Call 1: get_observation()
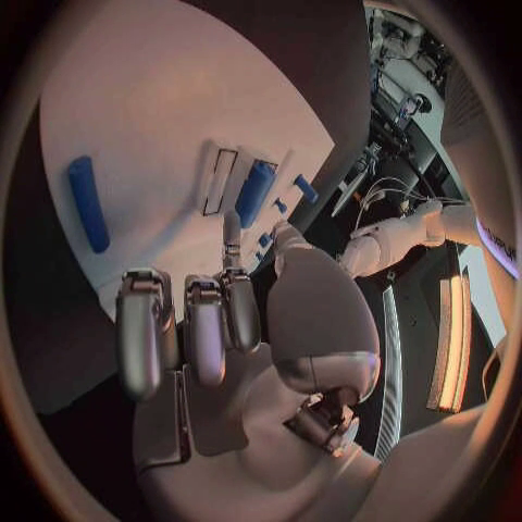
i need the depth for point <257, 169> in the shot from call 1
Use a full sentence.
Relative to the camera, point <257, 169> in the shot from call 1 sits at a depth of 0.121 m.

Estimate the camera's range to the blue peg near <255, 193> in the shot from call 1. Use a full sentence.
The picture puts the blue peg near <255, 193> in the shot from call 1 at a depth of 0.136 m.

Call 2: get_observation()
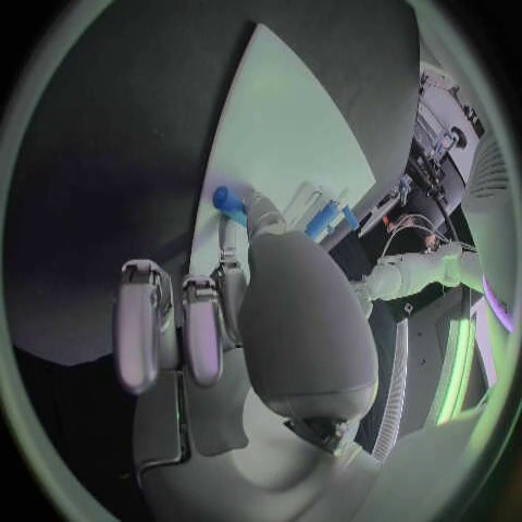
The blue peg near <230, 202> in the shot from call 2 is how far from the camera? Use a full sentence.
Measured from the camera, the blue peg near <230, 202> in the shot from call 2 is 0.101 m away.

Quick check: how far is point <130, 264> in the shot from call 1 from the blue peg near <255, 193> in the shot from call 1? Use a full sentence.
As the crow flies, point <130, 264> in the shot from call 1 to the blue peg near <255, 193> in the shot from call 1 is 0.135 m.

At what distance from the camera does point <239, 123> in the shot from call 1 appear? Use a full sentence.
Point <239, 123> in the shot from call 1 is at a depth of 0.101 m.

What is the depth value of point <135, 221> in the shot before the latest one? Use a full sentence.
The distance between the lens and point <135, 221> in the shot before the latest one is 0.089 m.

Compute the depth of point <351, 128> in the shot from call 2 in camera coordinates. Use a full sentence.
Relative to the camera, point <351, 128> in the shot from call 2 sits at a depth of 0.109 m.

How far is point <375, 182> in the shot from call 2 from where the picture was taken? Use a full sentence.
The depth of point <375, 182> in the shot from call 2 is 0.279 m.

